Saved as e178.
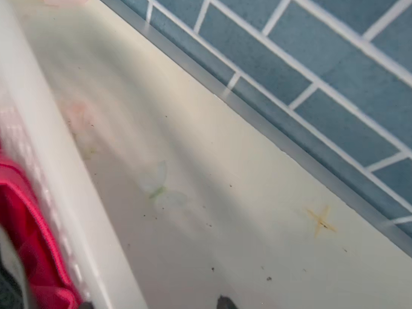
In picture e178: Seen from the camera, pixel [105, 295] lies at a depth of 2.8 in.
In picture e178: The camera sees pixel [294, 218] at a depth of 9.7 in.
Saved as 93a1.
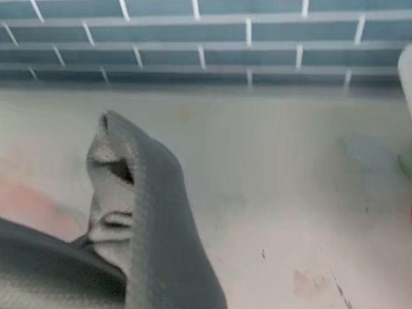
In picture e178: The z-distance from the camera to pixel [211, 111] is 10.3 in.
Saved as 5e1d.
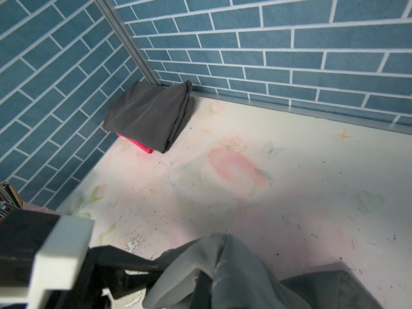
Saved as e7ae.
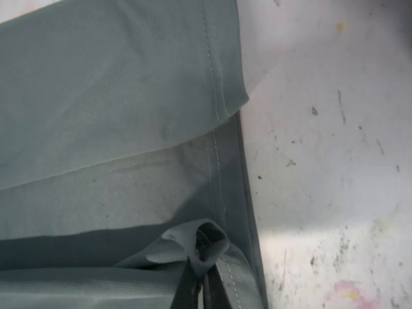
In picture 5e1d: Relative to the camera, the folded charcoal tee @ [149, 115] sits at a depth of 21.7 in.
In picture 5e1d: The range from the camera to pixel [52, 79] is 20.8 in.
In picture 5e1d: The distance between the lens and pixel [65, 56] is 21.1 in.
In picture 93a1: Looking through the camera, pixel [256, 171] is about 18.3 in away.
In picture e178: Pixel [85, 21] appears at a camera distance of 9.8 in.
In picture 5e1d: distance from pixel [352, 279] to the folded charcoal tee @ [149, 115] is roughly 22.6 in
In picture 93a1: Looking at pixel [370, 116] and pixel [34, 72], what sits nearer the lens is pixel [370, 116].
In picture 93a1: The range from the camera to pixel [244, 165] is 18.5 in.
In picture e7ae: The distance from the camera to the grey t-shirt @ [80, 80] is 4.6 in.
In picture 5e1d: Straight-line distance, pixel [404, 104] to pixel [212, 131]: 16.2 in.
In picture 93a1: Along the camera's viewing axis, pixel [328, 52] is 20.1 in out.
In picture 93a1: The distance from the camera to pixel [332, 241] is 16.4 in.
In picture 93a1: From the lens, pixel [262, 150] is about 18.9 in away.
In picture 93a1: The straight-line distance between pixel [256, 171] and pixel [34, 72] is 14.9 in.
